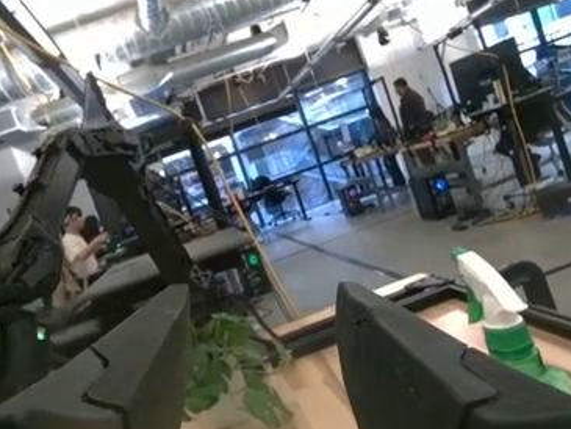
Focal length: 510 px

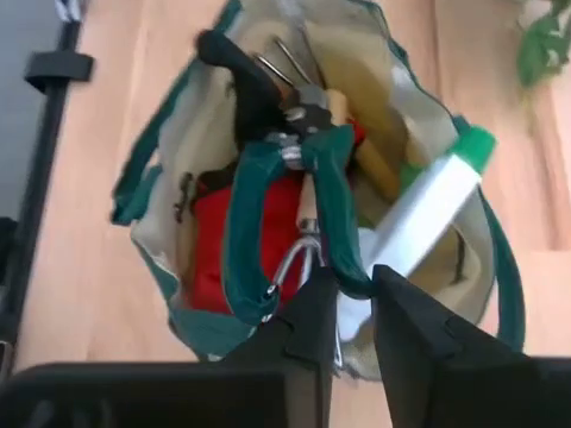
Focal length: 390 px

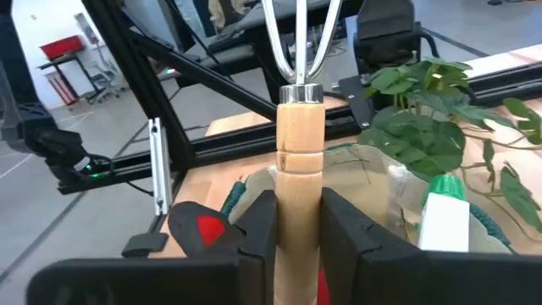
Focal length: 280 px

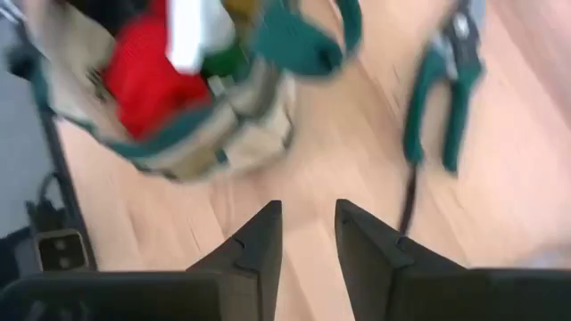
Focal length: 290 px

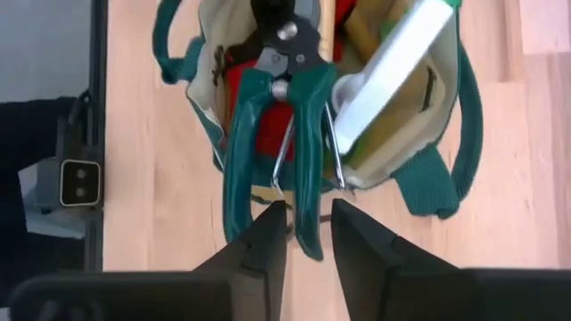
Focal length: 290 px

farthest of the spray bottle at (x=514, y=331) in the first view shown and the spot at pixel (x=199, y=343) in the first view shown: The spot at pixel (x=199, y=343) in the first view shown
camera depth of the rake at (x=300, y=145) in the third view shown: 0.09 m
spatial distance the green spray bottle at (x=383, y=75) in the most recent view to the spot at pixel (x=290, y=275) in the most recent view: 0.22 m
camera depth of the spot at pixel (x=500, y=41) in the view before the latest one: 0.24 m
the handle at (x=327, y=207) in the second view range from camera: 0.12 m
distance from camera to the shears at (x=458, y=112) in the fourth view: 0.23 m
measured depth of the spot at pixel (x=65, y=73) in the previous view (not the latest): 0.16 m
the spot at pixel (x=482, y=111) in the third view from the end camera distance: 0.26 m
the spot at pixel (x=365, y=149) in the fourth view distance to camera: 0.25 m
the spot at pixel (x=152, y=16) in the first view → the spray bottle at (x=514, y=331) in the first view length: 4.18 m
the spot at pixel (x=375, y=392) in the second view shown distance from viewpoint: 0.27 m
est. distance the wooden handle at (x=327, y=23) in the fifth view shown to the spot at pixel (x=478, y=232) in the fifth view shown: 0.25 m
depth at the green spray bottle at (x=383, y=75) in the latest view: 0.13 m
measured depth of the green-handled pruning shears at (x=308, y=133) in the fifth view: 0.12 m
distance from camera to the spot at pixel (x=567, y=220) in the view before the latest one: 0.21 m
